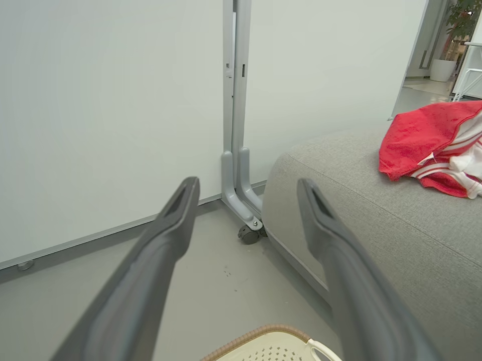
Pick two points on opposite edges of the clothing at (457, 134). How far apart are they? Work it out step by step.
True size: about 16.5 cm
Edge pixels: (454, 196), (460, 101)
Size in pixels = sqrt((460 - 454)^2 + (196 - 101)^2) = 95 px
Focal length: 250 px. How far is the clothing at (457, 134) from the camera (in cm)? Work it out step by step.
Depth = focal length * true size / size in pixels = 250 * 16.5 / 95 = 43.4 cm
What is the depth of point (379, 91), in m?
1.162
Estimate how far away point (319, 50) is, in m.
0.848
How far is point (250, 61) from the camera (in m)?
0.721
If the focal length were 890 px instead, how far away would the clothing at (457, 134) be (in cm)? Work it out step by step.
Depth = focal length * true size / size in pixels = 890 * 16.5 / 95 = 154.6 cm
